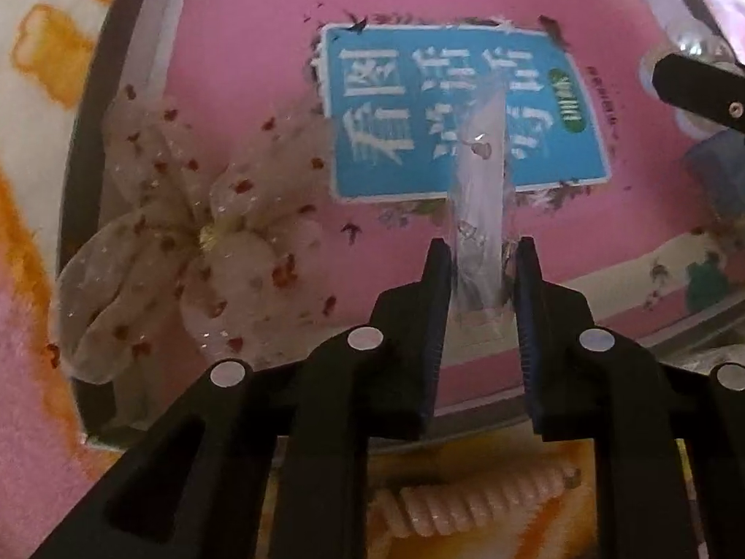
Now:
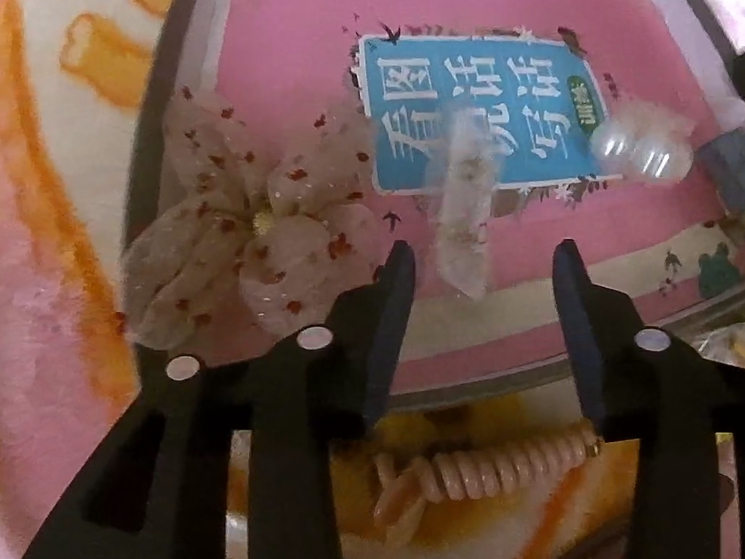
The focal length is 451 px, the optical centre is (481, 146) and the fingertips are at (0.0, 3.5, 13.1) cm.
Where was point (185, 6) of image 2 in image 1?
out of view
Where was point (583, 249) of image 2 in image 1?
[546, 250]
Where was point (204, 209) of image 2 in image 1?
[142, 225]
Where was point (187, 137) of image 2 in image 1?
[130, 141]
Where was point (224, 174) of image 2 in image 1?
[167, 183]
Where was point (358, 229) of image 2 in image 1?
[308, 251]
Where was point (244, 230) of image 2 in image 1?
[187, 247]
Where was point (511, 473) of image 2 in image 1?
[483, 508]
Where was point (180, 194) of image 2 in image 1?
[120, 206]
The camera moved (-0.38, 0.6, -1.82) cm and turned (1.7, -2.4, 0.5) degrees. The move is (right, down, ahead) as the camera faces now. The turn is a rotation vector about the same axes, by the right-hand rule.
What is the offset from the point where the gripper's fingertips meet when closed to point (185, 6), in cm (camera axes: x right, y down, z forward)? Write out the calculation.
In image 1: out of view, so can't triangulate
Depth ≈ 15.3 cm
Right of the camera ≈ -12.4 cm
Down from the camera ≈ -5.9 cm
Offset = (right, down, depth) - fingertips = (-12.4, -5.9, 15.3) - (0.0, 3.5, 13.1) = (-12.4, -9.4, 2.2) cm
Between the fingers? no
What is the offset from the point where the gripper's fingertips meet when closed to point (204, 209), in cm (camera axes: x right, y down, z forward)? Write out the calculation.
In image 1: (142, 225)
Lens distortion: too large to triangulate
Depth ≈ 11.6 cm
Right of the camera ≈ -8.4 cm
Down from the camera ≈ 1.9 cm
Offset = (right, down, depth) - fingertips = (-8.4, 1.9, 11.6) - (0.0, 3.5, 13.1) = (-8.4, -1.6, -1.5) cm
Between the fingers? no
